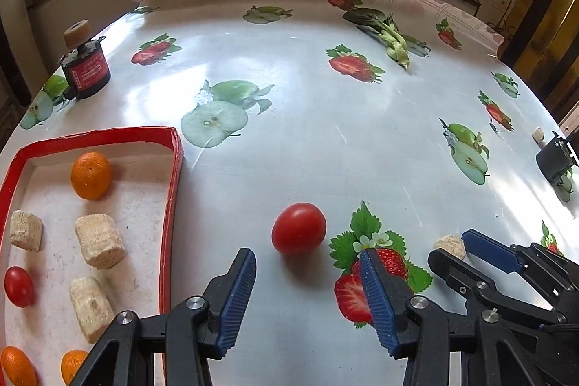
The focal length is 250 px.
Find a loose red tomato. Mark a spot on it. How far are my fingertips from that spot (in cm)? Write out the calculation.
Where the fingertips would meet: pixel (306, 254), depth ≈ 13.1 cm
Loose red tomato: pixel (299, 228), depth ≈ 14.0 cm
Forward = object depth - fingertip depth = 14.0 - 13.1 = 0.9 cm
Right of the fingertips ≈ -0.4 cm
Down from the fingertips ≈ -1.2 cm
Total distance = √(forward² + right² + down²) = √(0.9² + (-0.4)² + (-1.2)²) = 1.6 cm
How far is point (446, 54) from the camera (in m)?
0.399
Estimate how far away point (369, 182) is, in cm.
19.7
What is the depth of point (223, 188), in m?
0.174
